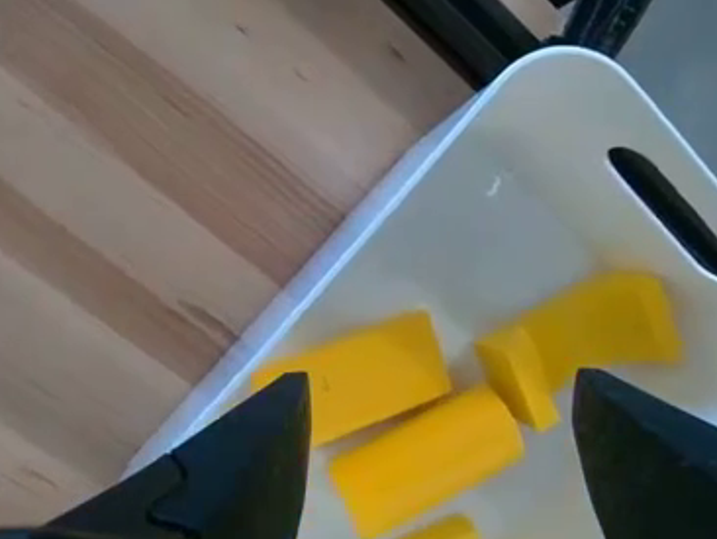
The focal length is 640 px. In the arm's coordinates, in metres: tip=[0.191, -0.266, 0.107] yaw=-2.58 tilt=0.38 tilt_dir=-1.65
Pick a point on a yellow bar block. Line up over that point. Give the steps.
Yellow bar block: at (379, 373)
Spot straight below the gripper: (340, 322)
Gap right in the image ≈ 0.011 m
Gap up in the image ≈ -0.016 m
Image right, in the arm's axes = (cos(yaw), sin(yaw)) = (cos(-2.58), sin(-2.58)) = (-0.846, -0.533)
Image up, in the arm's axes = (-sin(yaw), cos(yaw)) = (0.533, -0.846)
Move = gap right × image right + gap up × image up = 0.011 × (-0.846, -0.533) + (-0.016) × (0.533, -0.846) = (-0.018, 0.008) m
Target = tip + move = (0.191, -0.266) + (-0.018, 0.008) = (0.173, -0.258) m
Distance to move = √((-0.018)² + 0.008²) = 0.01970 m
Already lined up (within 0.02 m)? 0.01970 < 0.02, so yes
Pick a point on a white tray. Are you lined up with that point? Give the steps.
White tray: at (500, 214)
Spot straight below the gripper: (340, 322)
Gap right in the image ≈ 0.059 m
Gap up in the image ≈ 0.039 m
Image right, in the arm's axes = (cos(yaw), sin(yaw)) = (cos(-2.58), sin(-2.58)) = (-0.846, -0.533)
Image up, in the arm's axes = (-sin(yaw), cos(yaw)) = (0.533, -0.846)
Move = gap right × image right + gap up × image up = 0.059 × (-0.846, -0.533) + 0.039 × (0.533, -0.846) = (-0.029, -0.064) m
Target = tip + move = (0.191, -0.266) + (-0.029, -0.064) = (0.162, -0.330) m
Distance to move = √((-0.029)² + (-0.064)²) = 0.070 m
Lined up (within 0.02 m)? 0.070 ≥ 0.02, so no
